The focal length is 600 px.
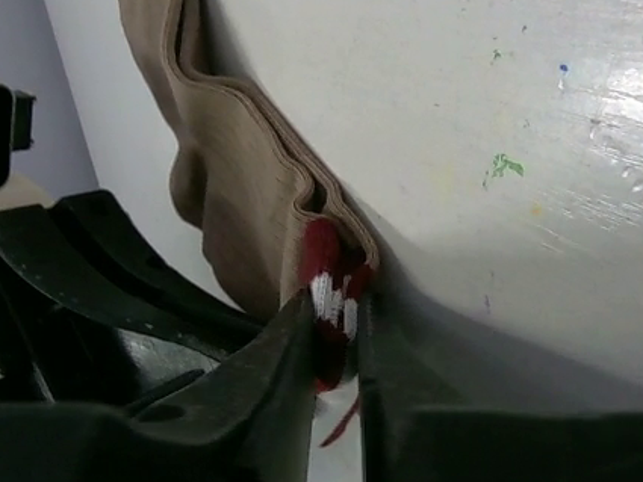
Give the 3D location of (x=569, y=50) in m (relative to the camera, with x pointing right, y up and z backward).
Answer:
(0.034, 0.026, -0.079)

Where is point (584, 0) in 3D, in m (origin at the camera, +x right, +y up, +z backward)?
(0.034, 0.031, -0.074)

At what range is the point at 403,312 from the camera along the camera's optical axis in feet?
0.47

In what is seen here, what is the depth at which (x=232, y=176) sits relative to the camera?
0.645ft

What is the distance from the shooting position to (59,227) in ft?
0.71

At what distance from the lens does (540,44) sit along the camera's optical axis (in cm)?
8.3

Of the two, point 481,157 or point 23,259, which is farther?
point 23,259

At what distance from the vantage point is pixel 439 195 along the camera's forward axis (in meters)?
0.12

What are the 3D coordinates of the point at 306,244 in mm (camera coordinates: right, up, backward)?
(-4, -1, -147)

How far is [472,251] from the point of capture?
112 mm

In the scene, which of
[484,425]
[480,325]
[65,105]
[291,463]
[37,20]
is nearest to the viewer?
[484,425]

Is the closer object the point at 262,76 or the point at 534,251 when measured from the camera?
the point at 534,251

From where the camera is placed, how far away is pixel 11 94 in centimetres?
22.3

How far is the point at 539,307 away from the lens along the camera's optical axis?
0.10m

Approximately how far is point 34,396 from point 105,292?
4.3cm

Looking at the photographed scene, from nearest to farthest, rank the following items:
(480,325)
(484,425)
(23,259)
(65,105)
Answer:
(484,425), (480,325), (23,259), (65,105)

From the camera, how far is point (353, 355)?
0.14m

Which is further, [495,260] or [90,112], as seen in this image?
[90,112]

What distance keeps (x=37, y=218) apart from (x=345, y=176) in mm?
119

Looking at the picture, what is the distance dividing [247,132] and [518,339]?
0.10 meters

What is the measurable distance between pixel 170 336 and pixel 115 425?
0.14 metres
